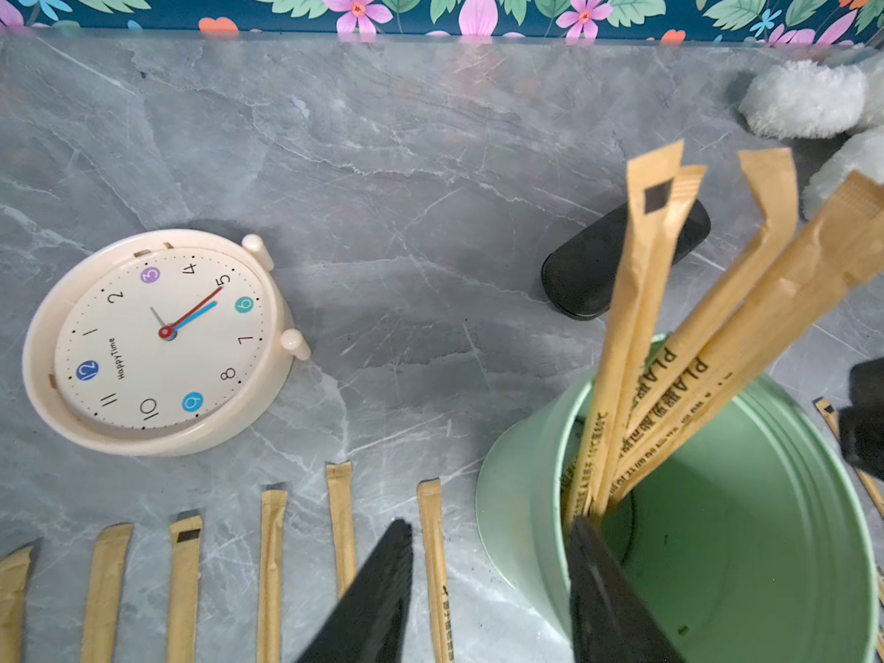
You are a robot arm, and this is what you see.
Q: If the hand keeps moving straight where it points, how far until the fingertips are level with the black oblong case seen at (598, 259)? A rough figure will do. Write numbers in words.
A: Twenty-two centimetres.
Q: Would the tool's pointing direction hit within 4 centimetres of the black oblong case seen at (598, 259)? Answer yes or no.
A: No.
Q: Along the gripper's pointing direction, would the cream round clock seen at (160, 338) lie beyond a 20 centimetres advance? Answer yes or no.
A: No.
Q: To get my fingers lined up with the cream round clock seen at (160, 338), which way and how far do I move sideways? A rough figure will do. Write numbers in words.
A: Left by nineteen centimetres.
